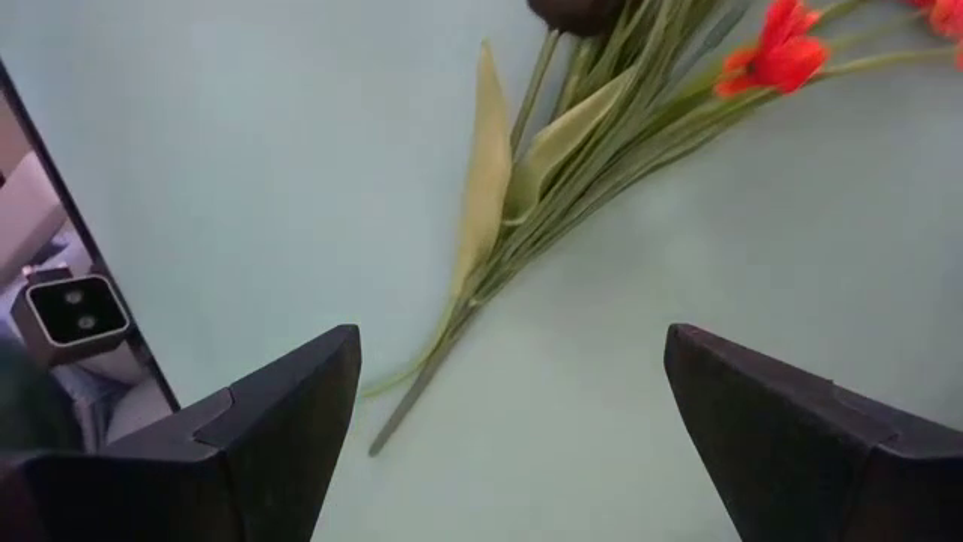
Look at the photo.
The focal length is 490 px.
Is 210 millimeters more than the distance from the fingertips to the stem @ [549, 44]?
Yes
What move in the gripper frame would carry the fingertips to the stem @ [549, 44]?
Right by 14 millimeters, up by 69 millimeters, forward by 93 millimeters
